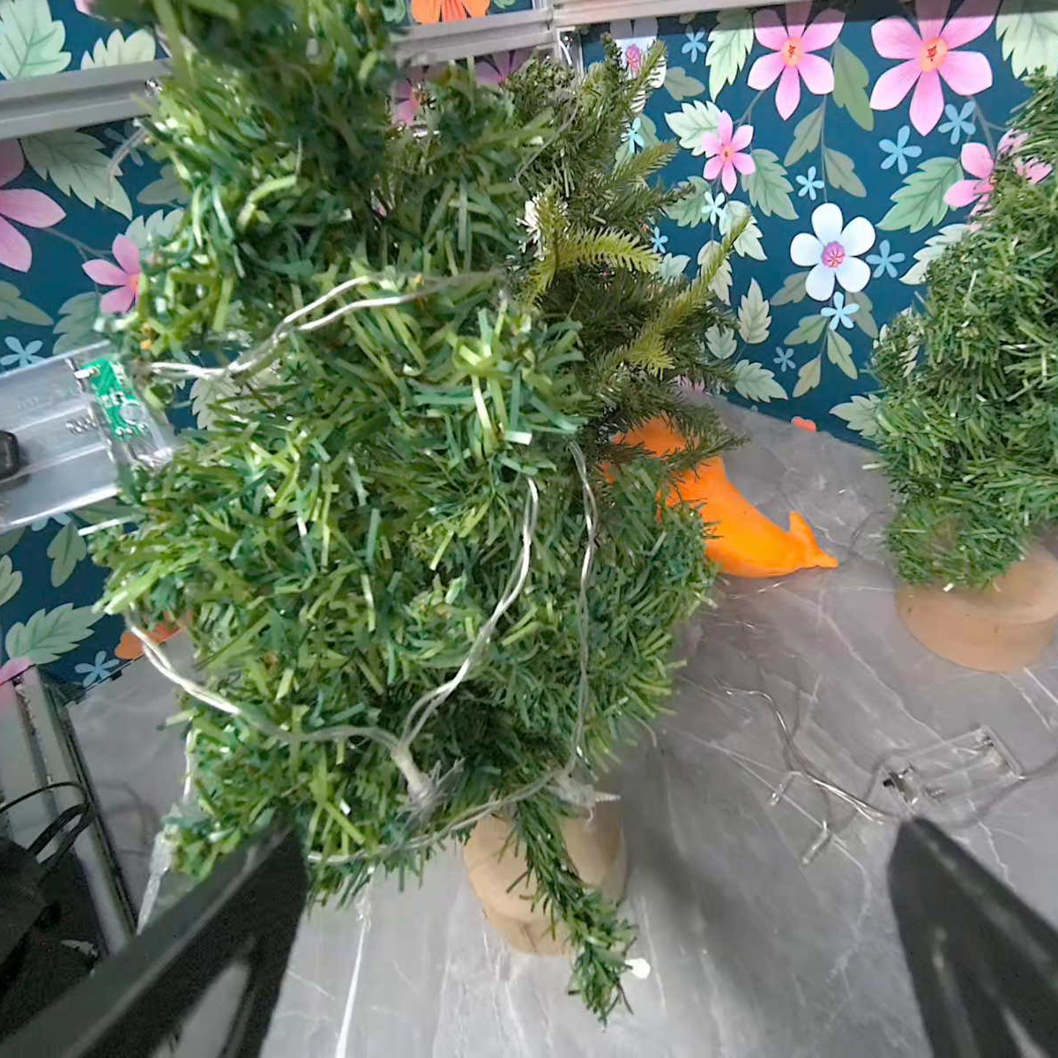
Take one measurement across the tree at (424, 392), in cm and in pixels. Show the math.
Actual span ~ 19.1 cm
Edges: (370, 878), (461, 70)
Apparent span = sqrt((461 - 370)**2 + (878 - 70)**2) = 813 px
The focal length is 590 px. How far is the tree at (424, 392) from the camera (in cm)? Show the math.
Distance = focal length * actual span / apparent span = 590 * 19.1 / 813 = 13.9 cm
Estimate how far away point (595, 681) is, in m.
0.197
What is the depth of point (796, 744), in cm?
41.7
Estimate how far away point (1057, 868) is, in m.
0.343
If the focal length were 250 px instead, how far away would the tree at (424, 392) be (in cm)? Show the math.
Distance = focal length * actual span / apparent span = 250 * 19.1 / 813 = 5.9 cm
